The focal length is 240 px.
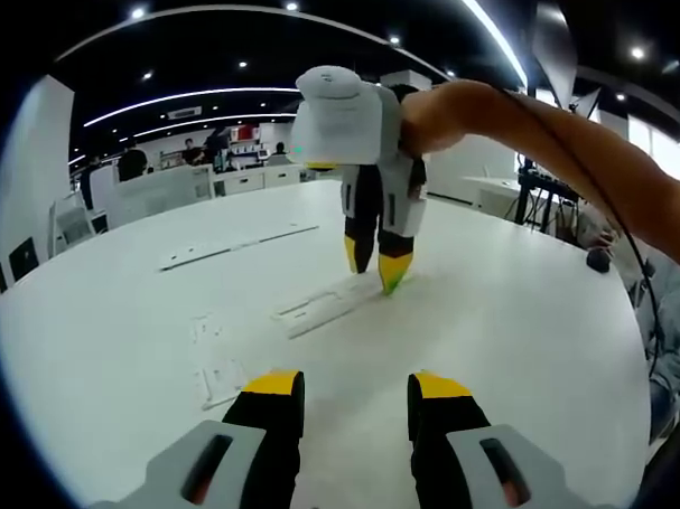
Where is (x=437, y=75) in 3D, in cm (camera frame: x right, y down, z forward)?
(181.9, -348.2, 331.5)

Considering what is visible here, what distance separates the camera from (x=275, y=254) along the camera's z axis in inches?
12.87

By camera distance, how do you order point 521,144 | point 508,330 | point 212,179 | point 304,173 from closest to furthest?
point 521,144 → point 508,330 → point 212,179 → point 304,173

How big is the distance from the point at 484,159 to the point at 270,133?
16.157 ft

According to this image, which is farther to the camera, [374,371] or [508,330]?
[508,330]

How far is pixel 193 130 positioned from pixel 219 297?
6.719 m

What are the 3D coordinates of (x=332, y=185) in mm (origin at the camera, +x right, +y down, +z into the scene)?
(-33, -286, 949)

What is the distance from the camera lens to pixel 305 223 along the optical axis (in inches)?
18.11

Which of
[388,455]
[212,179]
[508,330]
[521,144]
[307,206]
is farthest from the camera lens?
[212,179]

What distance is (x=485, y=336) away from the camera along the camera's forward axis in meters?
0.169

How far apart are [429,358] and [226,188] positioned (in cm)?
222.0

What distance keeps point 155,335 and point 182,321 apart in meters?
0.034

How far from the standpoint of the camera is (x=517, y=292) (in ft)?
0.730

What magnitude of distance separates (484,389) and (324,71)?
23.6cm

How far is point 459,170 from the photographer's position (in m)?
4.338

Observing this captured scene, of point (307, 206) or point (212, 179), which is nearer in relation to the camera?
point (307, 206)

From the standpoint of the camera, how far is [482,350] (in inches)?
6.10

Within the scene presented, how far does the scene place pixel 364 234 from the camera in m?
0.241

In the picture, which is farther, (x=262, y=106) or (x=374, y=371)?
(x=262, y=106)

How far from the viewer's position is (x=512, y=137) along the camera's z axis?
139mm

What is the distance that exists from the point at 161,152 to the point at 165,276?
21.694 ft

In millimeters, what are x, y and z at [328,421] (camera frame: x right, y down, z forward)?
(-8, 98, 114)

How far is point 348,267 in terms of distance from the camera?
289mm
